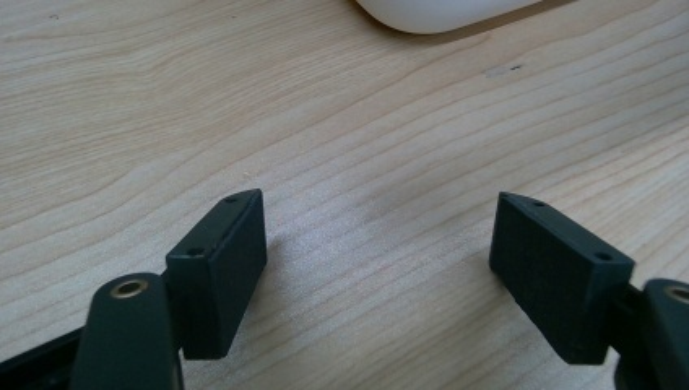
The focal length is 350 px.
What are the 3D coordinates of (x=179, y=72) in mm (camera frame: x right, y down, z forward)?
(-69, -51, 146)

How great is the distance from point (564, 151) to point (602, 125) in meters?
0.022

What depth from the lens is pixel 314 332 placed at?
0.321 feet

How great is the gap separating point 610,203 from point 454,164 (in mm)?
53

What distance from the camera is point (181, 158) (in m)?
0.125

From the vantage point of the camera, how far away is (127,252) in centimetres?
10.8

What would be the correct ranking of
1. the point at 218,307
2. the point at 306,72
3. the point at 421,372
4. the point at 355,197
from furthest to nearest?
the point at 306,72, the point at 355,197, the point at 421,372, the point at 218,307

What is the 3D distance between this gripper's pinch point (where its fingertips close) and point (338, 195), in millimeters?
14

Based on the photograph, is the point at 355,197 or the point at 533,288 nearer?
the point at 533,288

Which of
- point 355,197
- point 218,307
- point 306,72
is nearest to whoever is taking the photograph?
point 218,307

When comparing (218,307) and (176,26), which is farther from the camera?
(176,26)

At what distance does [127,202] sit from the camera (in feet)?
0.382

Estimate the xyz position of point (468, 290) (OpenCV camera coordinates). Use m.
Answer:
(0.036, 0.028, 0.103)

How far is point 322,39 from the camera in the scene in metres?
0.156

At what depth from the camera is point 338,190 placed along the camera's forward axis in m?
0.119

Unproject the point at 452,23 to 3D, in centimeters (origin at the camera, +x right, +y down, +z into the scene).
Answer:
(4.5, -7.2, 14.6)

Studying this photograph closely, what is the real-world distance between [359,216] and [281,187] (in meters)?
0.028

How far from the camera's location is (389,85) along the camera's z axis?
14.3 centimetres

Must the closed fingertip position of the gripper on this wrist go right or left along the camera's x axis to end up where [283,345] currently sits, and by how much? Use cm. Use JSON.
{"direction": "left", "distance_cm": 2.6}

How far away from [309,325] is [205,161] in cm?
6.8

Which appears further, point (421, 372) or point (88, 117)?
point (88, 117)

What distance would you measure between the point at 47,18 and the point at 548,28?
0.230m

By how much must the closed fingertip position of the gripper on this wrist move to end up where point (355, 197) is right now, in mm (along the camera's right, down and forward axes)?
(-6, -7, 5)

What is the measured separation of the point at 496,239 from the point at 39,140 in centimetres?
15.8

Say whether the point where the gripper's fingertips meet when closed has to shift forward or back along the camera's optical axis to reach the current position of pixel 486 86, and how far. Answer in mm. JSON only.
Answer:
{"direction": "forward", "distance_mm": 29}

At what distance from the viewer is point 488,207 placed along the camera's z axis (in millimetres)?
116

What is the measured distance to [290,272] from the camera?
0.347 ft
